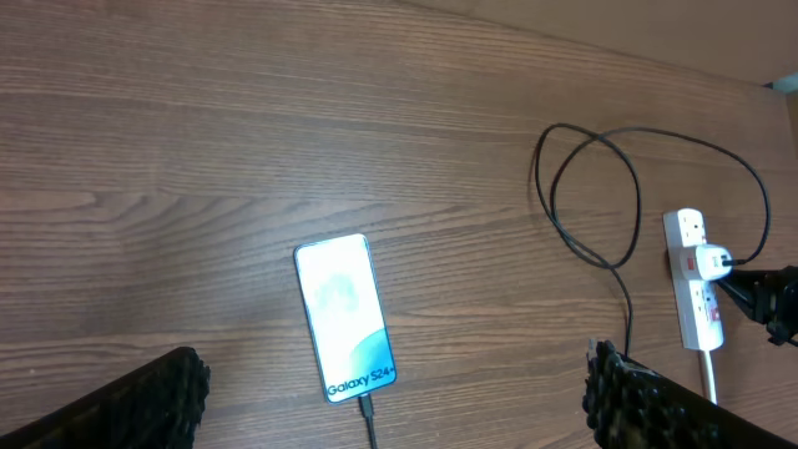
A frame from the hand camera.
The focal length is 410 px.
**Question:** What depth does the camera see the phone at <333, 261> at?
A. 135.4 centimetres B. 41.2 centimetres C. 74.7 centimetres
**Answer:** B.

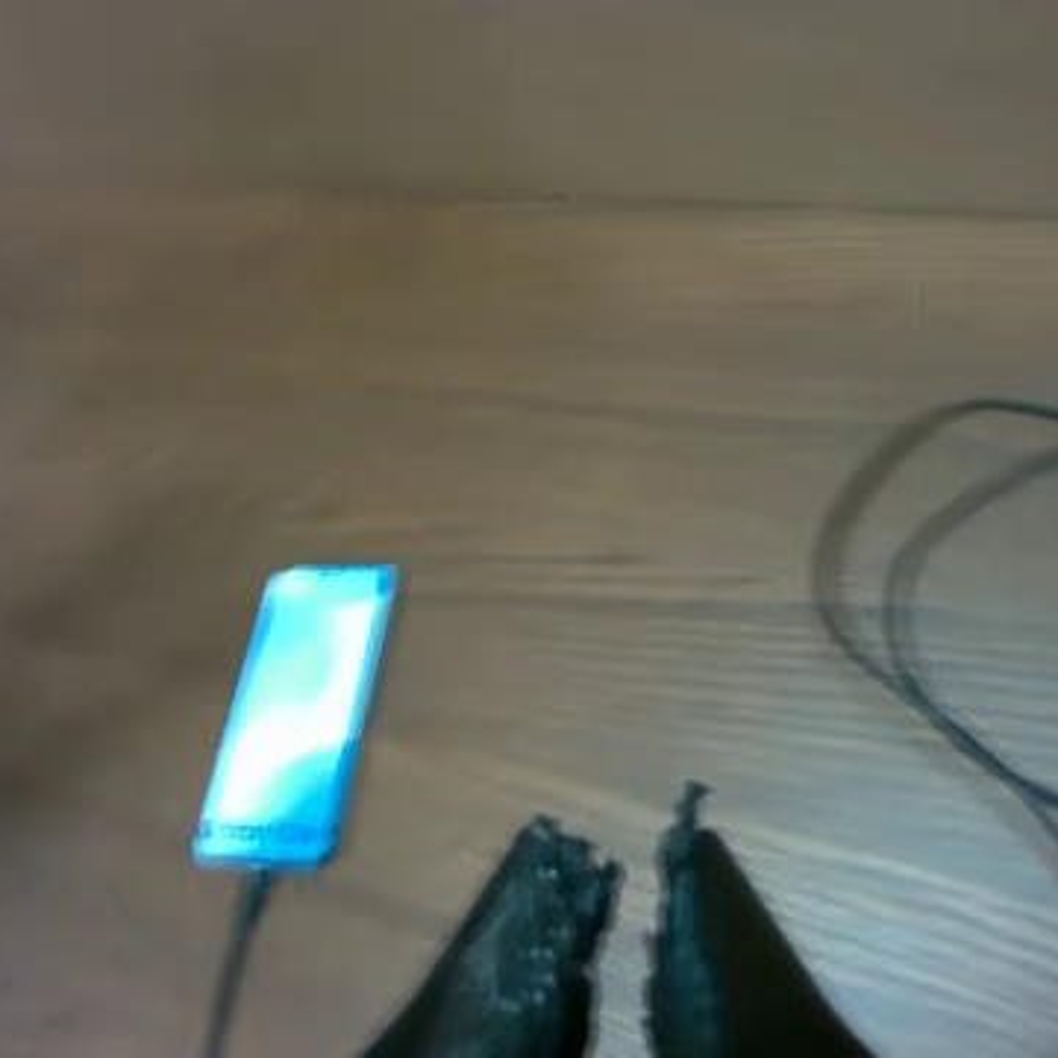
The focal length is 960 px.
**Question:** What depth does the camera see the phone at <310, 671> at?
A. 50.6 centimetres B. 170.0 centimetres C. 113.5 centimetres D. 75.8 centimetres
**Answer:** A.

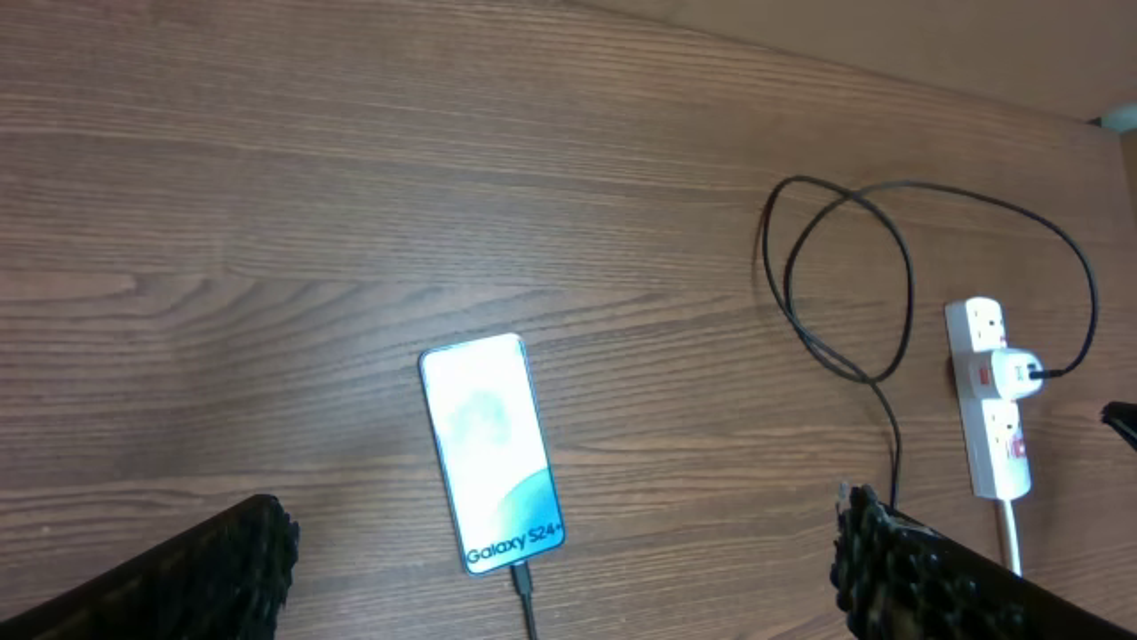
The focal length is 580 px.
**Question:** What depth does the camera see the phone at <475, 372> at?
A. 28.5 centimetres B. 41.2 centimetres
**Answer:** B.

